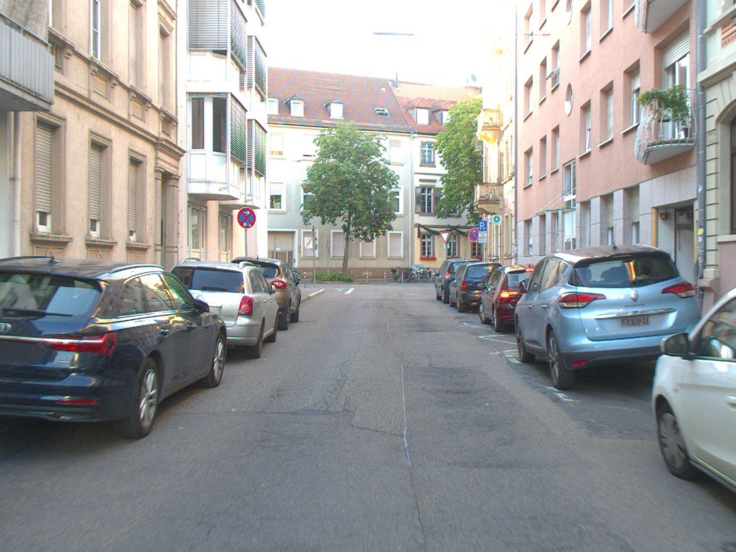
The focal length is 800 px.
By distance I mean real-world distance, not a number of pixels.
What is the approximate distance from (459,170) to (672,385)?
5686 centimetres

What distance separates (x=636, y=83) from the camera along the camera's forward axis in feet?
63.4

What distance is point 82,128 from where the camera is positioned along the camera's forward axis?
1591cm

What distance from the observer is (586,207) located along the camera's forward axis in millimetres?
23900

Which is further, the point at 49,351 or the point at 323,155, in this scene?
the point at 323,155

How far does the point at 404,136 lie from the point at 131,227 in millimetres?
51135

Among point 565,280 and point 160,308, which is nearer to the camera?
point 160,308

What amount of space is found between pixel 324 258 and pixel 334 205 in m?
9.03

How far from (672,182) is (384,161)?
45514mm

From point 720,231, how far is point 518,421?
838 cm

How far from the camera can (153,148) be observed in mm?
20632

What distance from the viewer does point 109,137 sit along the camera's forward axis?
17.4m

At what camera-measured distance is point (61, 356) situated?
6296 mm

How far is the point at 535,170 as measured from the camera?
31.4m

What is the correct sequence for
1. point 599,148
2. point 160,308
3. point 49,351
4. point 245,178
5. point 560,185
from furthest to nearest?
point 245,178 > point 560,185 > point 599,148 > point 160,308 > point 49,351

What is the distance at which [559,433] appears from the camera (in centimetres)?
721

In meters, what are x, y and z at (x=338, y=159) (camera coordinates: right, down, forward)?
(-2.12, -8.13, 58.72)

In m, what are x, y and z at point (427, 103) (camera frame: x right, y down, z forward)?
(5.43, -14.97, 72.73)

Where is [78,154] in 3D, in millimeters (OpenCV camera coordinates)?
(-5578, -2234, 15668)

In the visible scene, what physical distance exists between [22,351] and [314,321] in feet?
48.9

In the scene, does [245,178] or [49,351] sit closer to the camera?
[49,351]

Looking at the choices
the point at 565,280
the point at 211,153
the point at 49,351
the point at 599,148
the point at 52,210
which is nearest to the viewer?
the point at 49,351

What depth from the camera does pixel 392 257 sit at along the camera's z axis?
223ft
